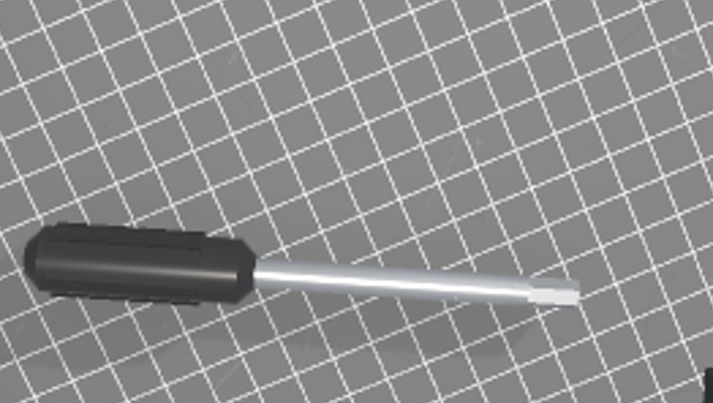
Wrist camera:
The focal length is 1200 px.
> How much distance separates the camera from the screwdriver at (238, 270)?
22.3 centimetres
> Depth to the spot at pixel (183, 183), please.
23.2 centimetres
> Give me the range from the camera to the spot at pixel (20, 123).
22.9 centimetres
